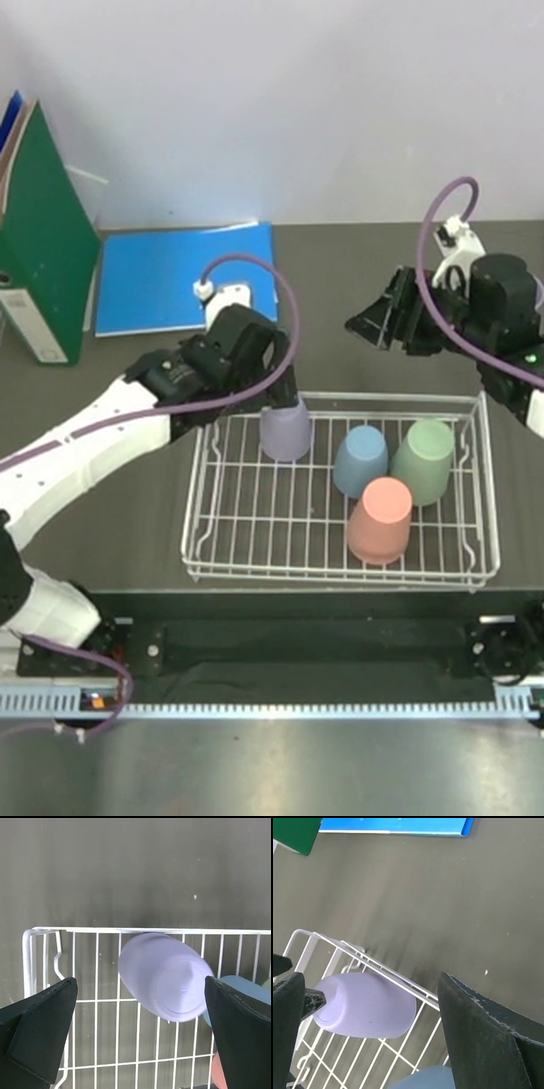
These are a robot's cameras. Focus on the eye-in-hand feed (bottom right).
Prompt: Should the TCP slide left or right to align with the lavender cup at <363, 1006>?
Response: Left.

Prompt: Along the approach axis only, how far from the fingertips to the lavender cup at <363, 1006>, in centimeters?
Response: 5.7 centimeters.

